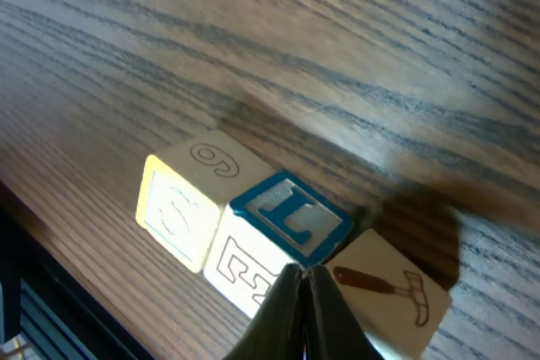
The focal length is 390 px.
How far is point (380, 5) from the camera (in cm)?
10.0
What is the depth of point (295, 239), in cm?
10.5
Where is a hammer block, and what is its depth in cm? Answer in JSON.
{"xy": [397, 302], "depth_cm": 9.8}
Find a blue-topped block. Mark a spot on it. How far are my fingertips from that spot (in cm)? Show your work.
Where the fingertips would meet: at (302, 285), depth ≈ 9.5 cm
Blue-topped block: at (281, 206), depth ≈ 11.3 cm
Forward = object depth − fingertip depth = 11.3 − 9.5 = 1.8 cm
Right of the fingertips ≈ -0.6 cm
Down from the fingertips ≈ -1.6 cm
Distance = √(forward² + right² + down²) = √(1.8² + (-0.6)² + (-1.6)²) = 2.5 cm
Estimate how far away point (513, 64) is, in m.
0.09
